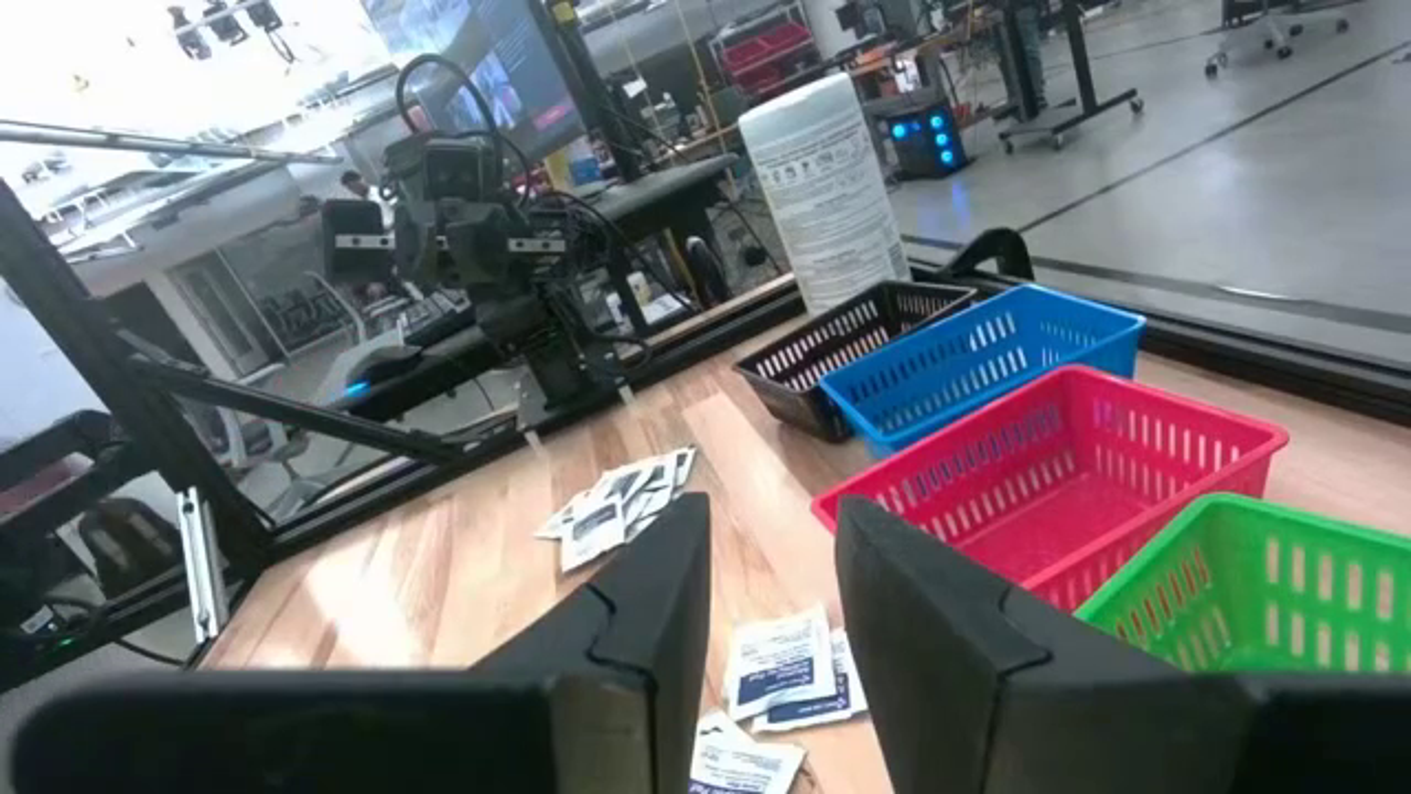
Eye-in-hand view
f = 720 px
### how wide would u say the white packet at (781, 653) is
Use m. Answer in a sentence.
For the white packet at (781, 653), the width is 0.050 m.

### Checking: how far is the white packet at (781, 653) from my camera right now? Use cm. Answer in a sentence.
The estimated depth of the white packet at (781, 653) from the camera is 33.1 cm.

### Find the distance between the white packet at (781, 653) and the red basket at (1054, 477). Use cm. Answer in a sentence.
The direct distance between the white packet at (781, 653) and the red basket at (1054, 477) works out to 16.3 cm.

